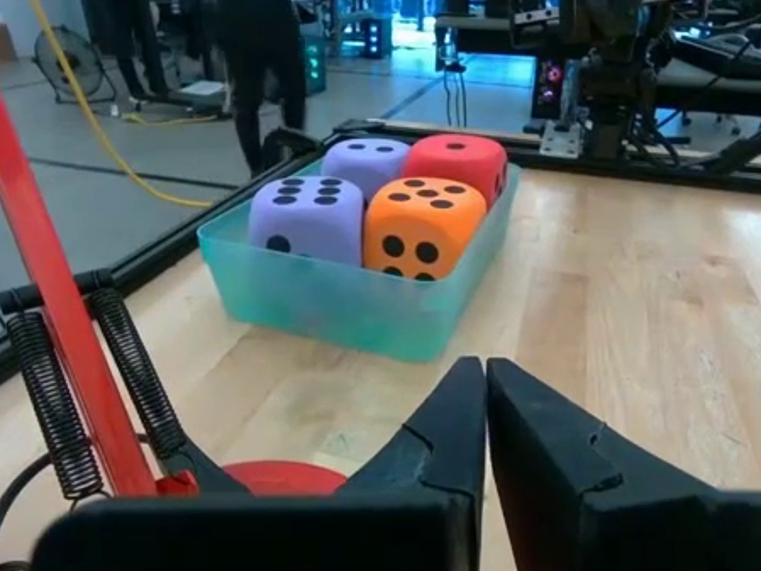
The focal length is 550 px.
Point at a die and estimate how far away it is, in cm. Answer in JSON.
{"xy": [463, 158], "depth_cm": 44.1}
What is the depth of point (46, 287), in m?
0.167
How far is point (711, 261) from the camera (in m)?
0.506
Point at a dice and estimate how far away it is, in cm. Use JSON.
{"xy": [424, 212], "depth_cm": 37.2}
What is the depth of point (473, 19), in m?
1.106
